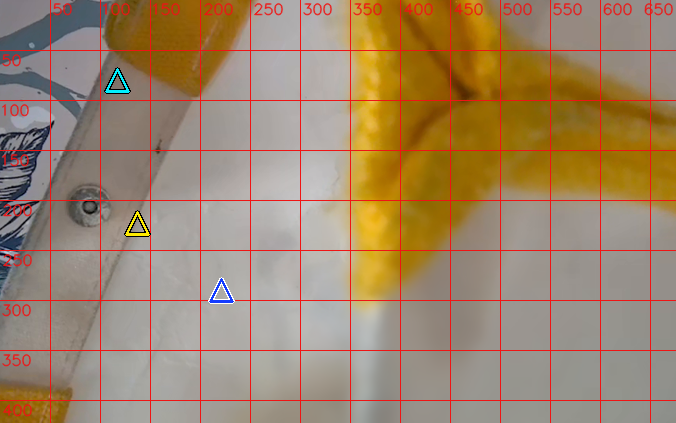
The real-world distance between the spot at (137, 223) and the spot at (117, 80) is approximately 4.9 centimeters.
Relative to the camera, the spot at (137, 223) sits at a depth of 19.1 centimeters.
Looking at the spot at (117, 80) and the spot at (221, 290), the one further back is the spot at (221, 290).
